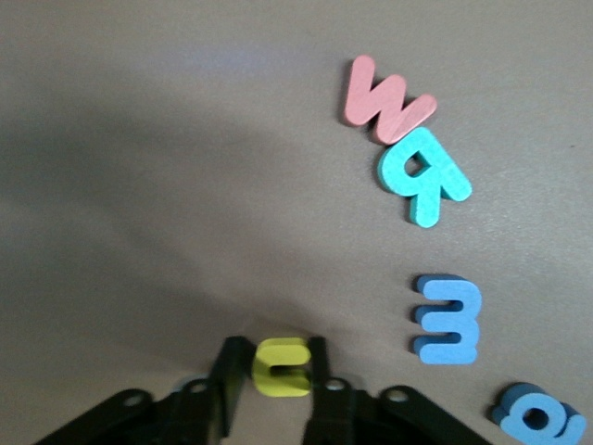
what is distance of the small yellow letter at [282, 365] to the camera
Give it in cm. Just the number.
15.6
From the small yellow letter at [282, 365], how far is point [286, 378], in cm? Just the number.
0.6
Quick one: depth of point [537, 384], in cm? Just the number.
15.7
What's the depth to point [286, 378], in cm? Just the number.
15.2
